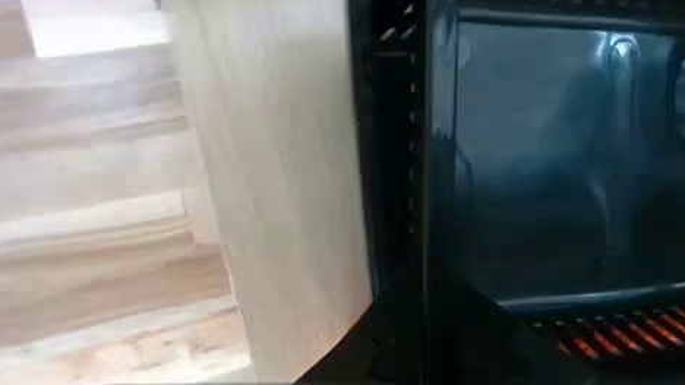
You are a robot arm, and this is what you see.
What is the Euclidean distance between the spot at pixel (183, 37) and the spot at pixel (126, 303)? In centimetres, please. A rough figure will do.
Around 21 centimetres.
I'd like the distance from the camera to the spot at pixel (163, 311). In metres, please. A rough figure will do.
That's 0.32 metres.
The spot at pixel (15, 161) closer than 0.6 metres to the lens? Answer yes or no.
Yes
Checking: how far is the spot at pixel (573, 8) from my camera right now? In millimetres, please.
It's 172 millimetres away.
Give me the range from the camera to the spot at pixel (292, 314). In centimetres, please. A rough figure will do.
Estimated at 19 centimetres.
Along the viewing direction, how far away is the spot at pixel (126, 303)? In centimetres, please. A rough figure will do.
Roughly 32 centimetres.
